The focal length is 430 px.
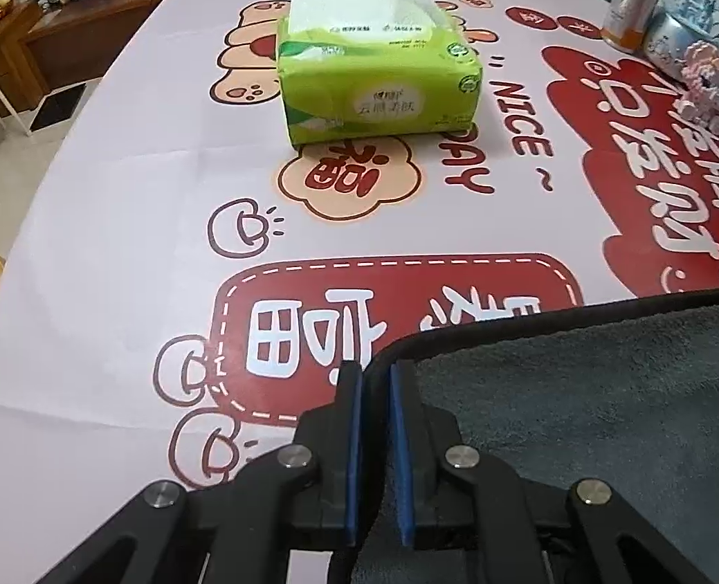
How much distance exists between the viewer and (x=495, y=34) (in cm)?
36.9

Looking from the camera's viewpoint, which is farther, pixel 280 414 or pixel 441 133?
pixel 441 133

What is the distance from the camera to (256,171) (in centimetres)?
27.7

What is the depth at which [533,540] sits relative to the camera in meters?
0.054

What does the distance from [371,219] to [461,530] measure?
0.211 meters

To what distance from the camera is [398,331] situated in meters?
0.223

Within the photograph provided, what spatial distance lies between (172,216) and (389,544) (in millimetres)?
230

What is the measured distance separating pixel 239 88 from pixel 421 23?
0.535 feet

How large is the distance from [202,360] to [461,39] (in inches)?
10.56

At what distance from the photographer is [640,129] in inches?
12.06

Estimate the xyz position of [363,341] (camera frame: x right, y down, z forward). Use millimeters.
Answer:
(2, 26, 221)

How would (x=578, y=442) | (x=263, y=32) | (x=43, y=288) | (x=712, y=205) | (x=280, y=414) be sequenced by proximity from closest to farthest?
(x=578, y=442)
(x=280, y=414)
(x=43, y=288)
(x=712, y=205)
(x=263, y=32)

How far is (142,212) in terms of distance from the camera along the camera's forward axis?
0.263 metres

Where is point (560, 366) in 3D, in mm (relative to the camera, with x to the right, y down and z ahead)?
(98, 38, 191)

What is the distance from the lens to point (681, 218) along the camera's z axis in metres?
0.260

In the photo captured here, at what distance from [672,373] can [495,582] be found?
205 mm

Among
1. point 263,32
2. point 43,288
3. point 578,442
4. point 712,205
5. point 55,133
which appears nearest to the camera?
point 578,442

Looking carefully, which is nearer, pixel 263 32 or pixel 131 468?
pixel 131 468

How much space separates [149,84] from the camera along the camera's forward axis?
33.5 centimetres

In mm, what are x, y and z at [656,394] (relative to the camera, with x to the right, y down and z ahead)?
(156, 57, 180)

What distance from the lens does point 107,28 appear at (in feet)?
4.453

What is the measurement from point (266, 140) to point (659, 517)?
34.1cm

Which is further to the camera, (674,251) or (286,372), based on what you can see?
(674,251)
